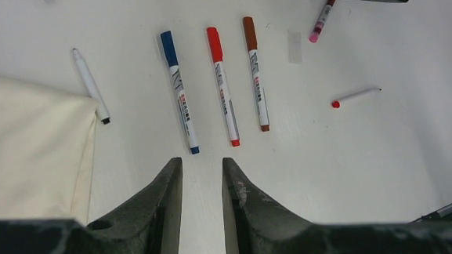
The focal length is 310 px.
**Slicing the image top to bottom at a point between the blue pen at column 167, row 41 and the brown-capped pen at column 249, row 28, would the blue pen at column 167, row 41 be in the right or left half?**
left

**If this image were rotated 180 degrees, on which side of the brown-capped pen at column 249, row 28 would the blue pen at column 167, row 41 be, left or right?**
right

